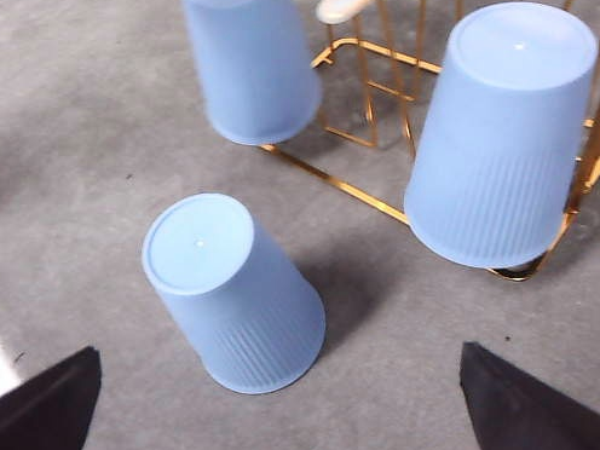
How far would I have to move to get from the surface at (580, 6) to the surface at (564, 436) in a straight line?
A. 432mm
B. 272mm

A

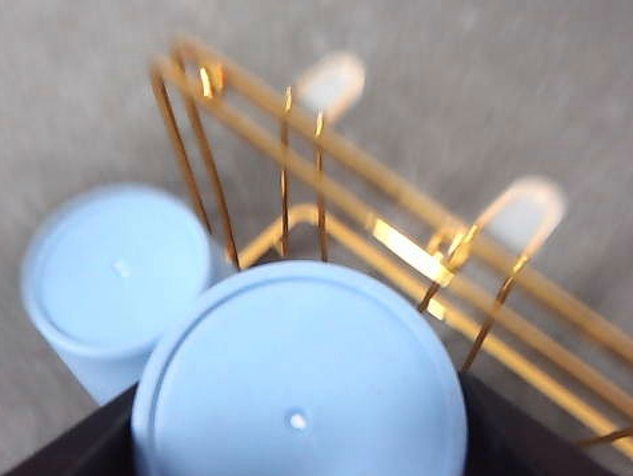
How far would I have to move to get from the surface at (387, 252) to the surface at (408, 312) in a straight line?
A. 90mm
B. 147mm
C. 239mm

C

